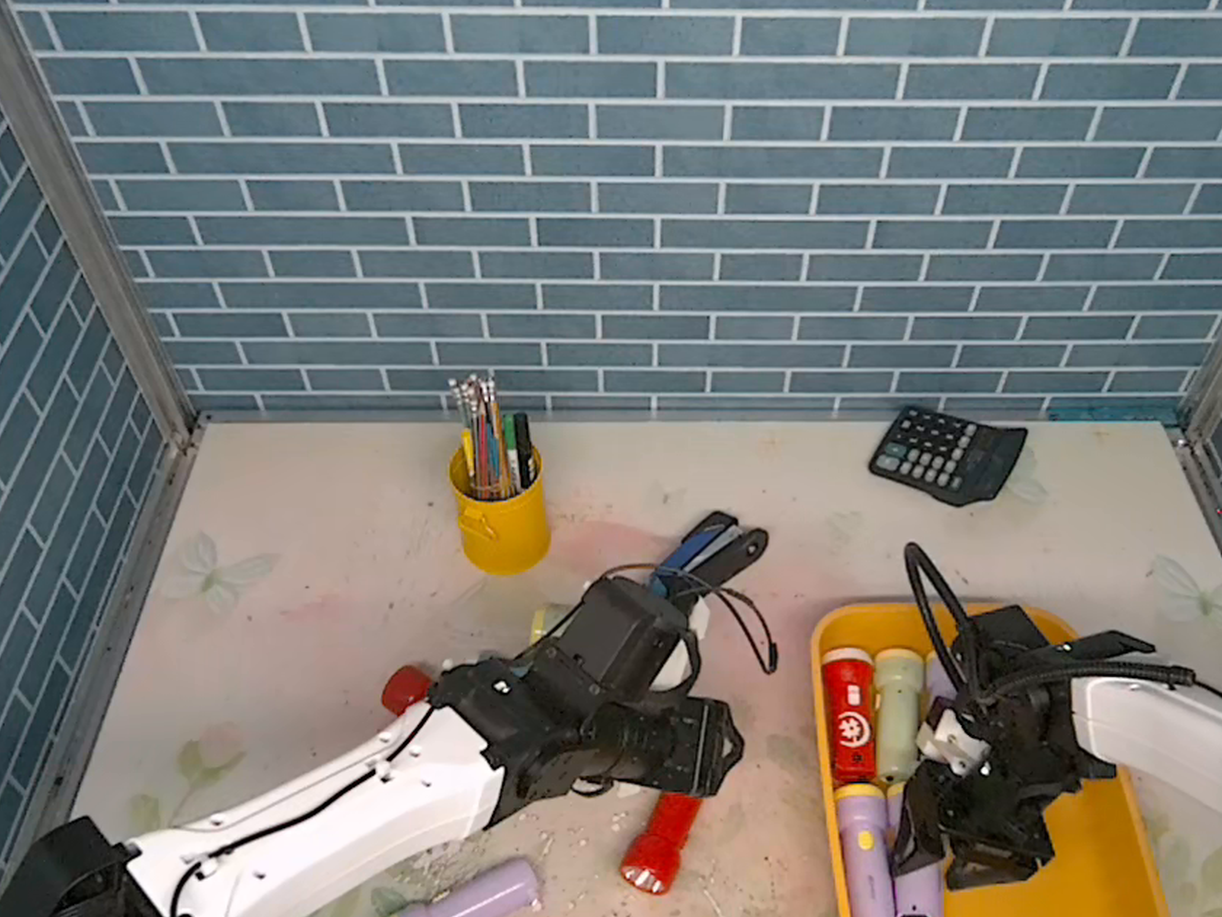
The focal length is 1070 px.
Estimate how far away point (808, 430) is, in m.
1.25
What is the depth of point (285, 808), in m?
0.49
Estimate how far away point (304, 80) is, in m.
0.97
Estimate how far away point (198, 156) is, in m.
1.03
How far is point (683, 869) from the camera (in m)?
0.90
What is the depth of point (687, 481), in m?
1.19
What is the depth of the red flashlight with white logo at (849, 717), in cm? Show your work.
Physical size ≈ 12.4 cm
Endpoints: (849, 651), (849, 783)
Apparent size = 783 − 651 = 132 px
Depth = focal length × physical size ÷ apparent size = 1070 × 12.4 ÷ 132 = 100.5 cm
